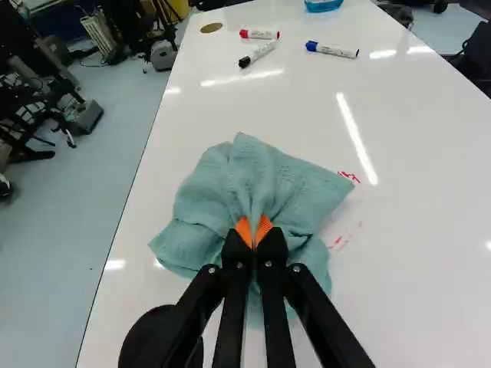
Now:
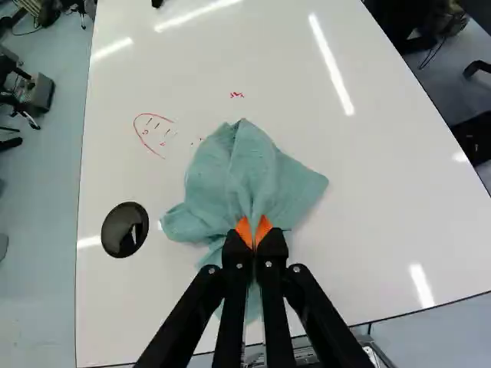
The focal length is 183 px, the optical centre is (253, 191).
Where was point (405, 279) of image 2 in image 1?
out of view
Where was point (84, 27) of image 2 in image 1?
[144, 72]
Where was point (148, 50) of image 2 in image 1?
[231, 105]
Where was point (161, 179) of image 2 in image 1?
hidden
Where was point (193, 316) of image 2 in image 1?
on the gripper
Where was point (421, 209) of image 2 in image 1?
out of view
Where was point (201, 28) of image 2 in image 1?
[295, 94]
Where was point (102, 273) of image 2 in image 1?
out of view
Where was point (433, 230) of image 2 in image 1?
out of view
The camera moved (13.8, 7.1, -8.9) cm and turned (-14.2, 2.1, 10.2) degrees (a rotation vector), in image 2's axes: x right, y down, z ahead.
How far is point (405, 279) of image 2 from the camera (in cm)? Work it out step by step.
Same point in image 1: out of view, so can't triangulate
Depth ≈ 20.8 cm
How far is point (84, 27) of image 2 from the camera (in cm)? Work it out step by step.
Same point in image 1: (144, 72)
Lens distortion: too large to triangulate
Depth ≈ 191.9 cm
